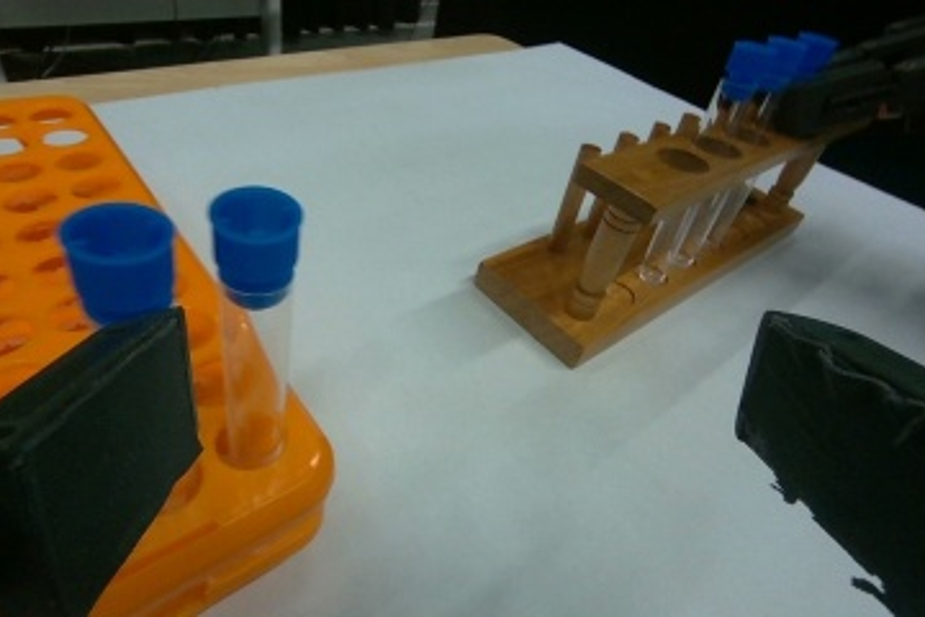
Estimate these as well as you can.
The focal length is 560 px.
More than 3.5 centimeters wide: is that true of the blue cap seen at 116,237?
no

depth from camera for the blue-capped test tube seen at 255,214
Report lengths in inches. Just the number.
4.0

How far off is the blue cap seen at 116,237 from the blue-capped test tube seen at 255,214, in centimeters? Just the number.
2.3

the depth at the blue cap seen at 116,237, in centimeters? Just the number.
8.8

